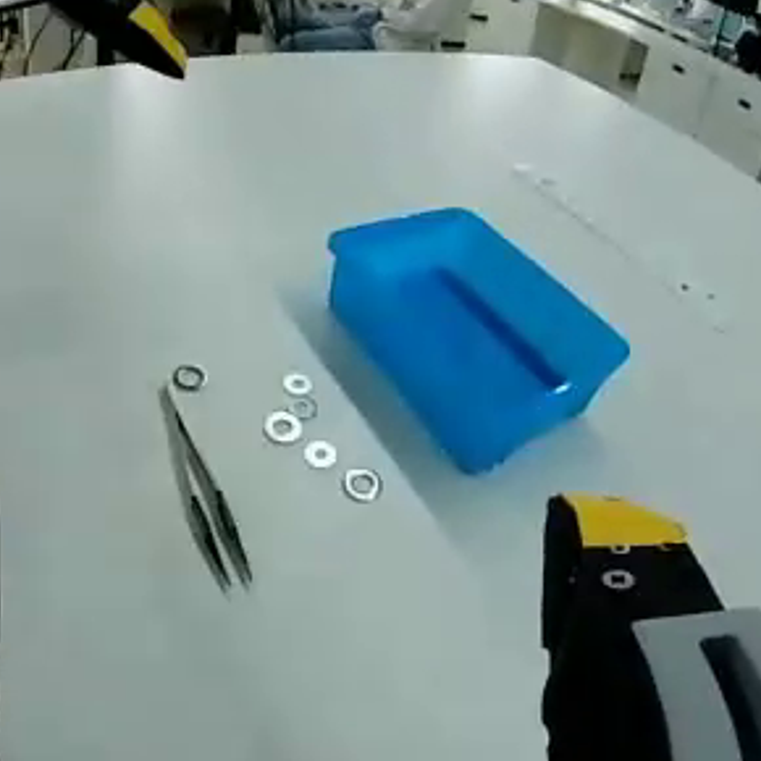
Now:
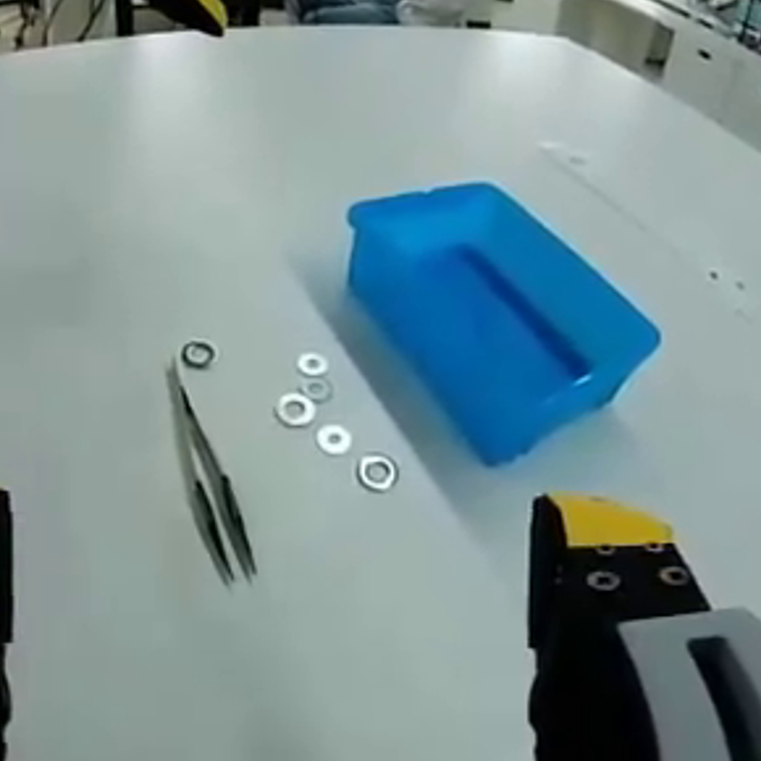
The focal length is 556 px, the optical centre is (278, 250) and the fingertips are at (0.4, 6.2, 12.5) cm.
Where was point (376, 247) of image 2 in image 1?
[355, 272]
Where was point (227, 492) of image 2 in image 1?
[221, 506]
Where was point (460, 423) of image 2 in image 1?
[440, 436]
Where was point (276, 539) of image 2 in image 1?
[269, 550]
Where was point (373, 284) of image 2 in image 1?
[353, 307]
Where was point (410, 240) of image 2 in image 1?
[388, 264]
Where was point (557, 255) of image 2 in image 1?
[530, 275]
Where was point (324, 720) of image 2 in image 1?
[321, 723]
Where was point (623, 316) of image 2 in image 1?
[593, 330]
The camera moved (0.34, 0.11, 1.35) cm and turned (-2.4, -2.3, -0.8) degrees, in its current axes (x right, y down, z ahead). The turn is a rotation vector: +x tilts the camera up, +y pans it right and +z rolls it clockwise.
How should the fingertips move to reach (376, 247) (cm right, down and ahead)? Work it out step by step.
In image 1: (355, 272)
Lens distortion: small
Without the rotation = (355, 272) rotated by (2.4, 2.3, 0.8) degrees = (378, 250)
Parallax in y = 250 - 247 = 3 px, too small to triangulate
Depth by eye: about 31.0 cm
Right of the camera = (x - centre x) * depth / focal length = (376 - 278) * 31.0 / 556 = 5.5 cm
Down from the camera = (y - centre y) * depth / focal length = (247 - 250) * 31.0 / 556 = -0.2 cm
Offset = (right, down, depth) - fingertips = (5.5, -0.2, 31.0) - (0.4, 6.2, 12.5) = (5.1, -6.4, 18.5) cm
Would closing now pinch that exact spot? no
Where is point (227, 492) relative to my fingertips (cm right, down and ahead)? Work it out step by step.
In image 1: (221, 506)
Lens distortion: too large to triangulate
Depth by eye: about 22.9 cm
Right of the camera: about -2.3 cm
Down from the camera: about 10.7 cm
Offset = (right, down, depth) - fingertips = (-2.3, 10.7, 22.9) - (0.4, 6.2, 12.5) = (-2.7, 4.5, 10.4) cm
Would closing now pinch that exact spot? no
